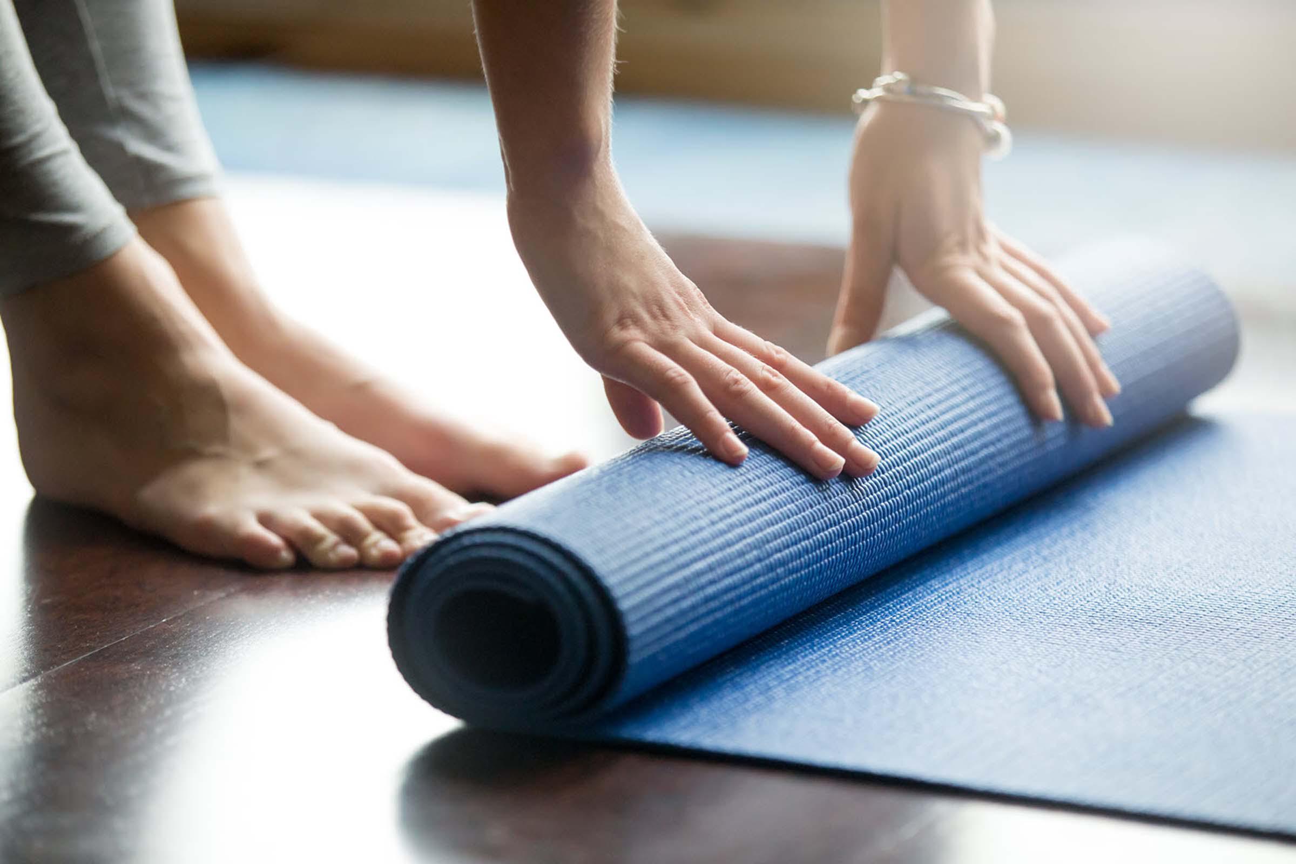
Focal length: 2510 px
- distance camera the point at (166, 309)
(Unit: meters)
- In this image, the depth of the point at (166, 309) is roughly 1.062 m.
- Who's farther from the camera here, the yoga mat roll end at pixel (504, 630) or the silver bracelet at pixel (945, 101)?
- Checking the yoga mat roll end at pixel (504, 630) against the silver bracelet at pixel (945, 101), the farther from the camera turns out to be the silver bracelet.
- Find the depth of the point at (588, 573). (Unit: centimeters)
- The camera is separated from the point at (588, 573) by 84.7 cm.
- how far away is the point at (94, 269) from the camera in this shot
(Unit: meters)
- From the lens, the point at (94, 269) is about 1.054 m away.
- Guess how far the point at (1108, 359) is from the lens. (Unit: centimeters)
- The estimated depth of the point at (1108, 359) from the camera is 111.3 cm.
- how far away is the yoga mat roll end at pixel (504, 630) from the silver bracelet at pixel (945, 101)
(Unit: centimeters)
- The segment joining the silver bracelet at pixel (945, 101) and the yoga mat roll end at pixel (504, 630) has a length of 34.2 cm.
